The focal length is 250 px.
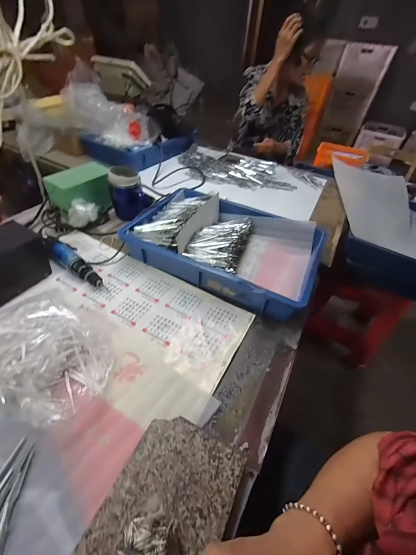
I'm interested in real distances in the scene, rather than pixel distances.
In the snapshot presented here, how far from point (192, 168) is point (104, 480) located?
977 millimetres

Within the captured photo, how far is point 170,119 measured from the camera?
39.80 inches

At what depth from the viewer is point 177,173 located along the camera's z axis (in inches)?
38.47

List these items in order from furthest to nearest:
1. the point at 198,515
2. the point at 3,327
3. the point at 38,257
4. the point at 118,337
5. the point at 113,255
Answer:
the point at 113,255, the point at 38,257, the point at 118,337, the point at 3,327, the point at 198,515

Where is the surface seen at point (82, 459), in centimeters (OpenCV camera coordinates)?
(-16.4, 23.7, 32.2)

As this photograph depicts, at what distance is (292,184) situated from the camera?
0.999m

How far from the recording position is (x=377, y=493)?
0.844 ft

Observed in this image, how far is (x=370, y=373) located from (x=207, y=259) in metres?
1.099

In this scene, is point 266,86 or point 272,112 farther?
point 272,112

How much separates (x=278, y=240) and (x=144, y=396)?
1.655 ft

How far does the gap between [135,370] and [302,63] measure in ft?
4.317

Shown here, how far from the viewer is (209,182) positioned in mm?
943

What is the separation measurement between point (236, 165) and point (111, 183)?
1.908ft

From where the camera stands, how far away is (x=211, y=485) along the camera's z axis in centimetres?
29.1

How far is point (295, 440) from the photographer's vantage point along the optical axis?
0.780m

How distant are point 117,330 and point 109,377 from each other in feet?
0.289

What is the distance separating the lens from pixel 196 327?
19.06 inches

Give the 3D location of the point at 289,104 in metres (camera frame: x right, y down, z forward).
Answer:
(0.394, -0.835, 1.195)

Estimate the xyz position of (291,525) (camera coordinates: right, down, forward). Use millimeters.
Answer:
(80, 235, 235)

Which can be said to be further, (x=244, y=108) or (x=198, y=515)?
(x=244, y=108)

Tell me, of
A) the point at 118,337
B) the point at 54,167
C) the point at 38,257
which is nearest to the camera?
the point at 118,337

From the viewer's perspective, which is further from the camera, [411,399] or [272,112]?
[272,112]

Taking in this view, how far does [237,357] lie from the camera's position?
1.439ft
